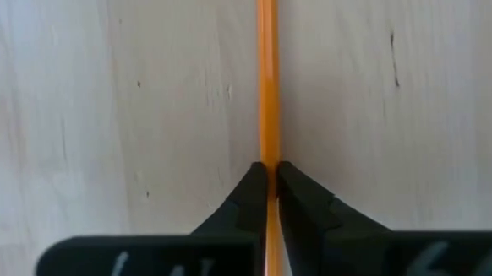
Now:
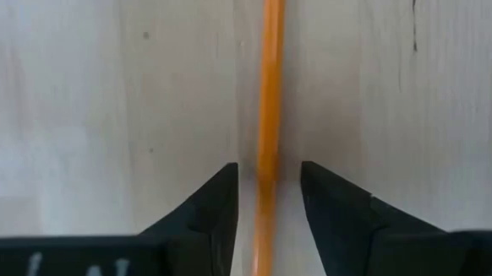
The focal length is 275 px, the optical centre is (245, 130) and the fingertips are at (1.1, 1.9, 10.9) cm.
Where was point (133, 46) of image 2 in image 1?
[127, 94]
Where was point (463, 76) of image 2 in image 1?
[447, 108]
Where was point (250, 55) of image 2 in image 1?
[238, 102]
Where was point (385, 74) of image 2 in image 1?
[369, 109]
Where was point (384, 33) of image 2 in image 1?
[365, 70]
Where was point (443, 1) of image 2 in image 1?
[420, 39]
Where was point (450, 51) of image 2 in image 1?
[431, 85]
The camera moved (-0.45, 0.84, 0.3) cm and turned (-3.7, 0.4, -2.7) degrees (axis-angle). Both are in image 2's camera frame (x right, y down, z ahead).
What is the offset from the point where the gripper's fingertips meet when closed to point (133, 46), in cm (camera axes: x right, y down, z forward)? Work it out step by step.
In image 1: (127, 94)
Lens distortion: small
Corrected for the turn = (127, 94) rotated by (3.7, -0.4, 2.7) degrees = (126, 70)
Shift in y = 70 - 46 = 24 px
Pixels from centre = 70 - 130 = -60 px
Depth = (focal length * move down - pixels from centre * move ahead) / shift = (275 * 0.84 - (-60) * 0.3) / 24 = (231 - (-18)) / 24 = 249 / 24 = 10.4 cm
Right of the camera = (x - centre x) * depth / focal length = (133 - 245) * 10.4 / 275 = -4.2 cm
Down from the camera = (y - centre y) * depth / focal length = (46 - 130) * 10.4 / 275 = -3.2 cm
From the fingertips = (right, down, depth) - fingertips = (-4.2, -3.2, 10.4) - (1.1, 1.9, 10.9) = (-5.3, -5.1, -0.5) cm
Is that point where the fingertips would close? no
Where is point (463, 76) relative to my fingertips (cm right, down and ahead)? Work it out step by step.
In image 1: (447, 108)
Lens distortion: small
Corrected for the turn = (447, 108) rotated by (3.7, -0.4, 2.7) degrees = (447, 100)
Shift in y = 100 - 76 = 24 px
Pixels from centre = 100 - 130 = -30 px
Depth = (focal length * move down - pixels from centre * move ahead) / shift = (275 * 0.84 - (-30) * 0.3) / 24 = (231 - (-9)) / 24 = 240 / 24 = 10.0 cm
Right of the camera ~ 8.1 cm
Down from the camera ~ -2.0 cm
From the fingertips = (right, down, depth) - fingertips = (8.1, -2.0, 10.0) - (1.1, 1.9, 10.9) = (7.0, -3.9, -0.9) cm
Is that point where the fingertips would close? no
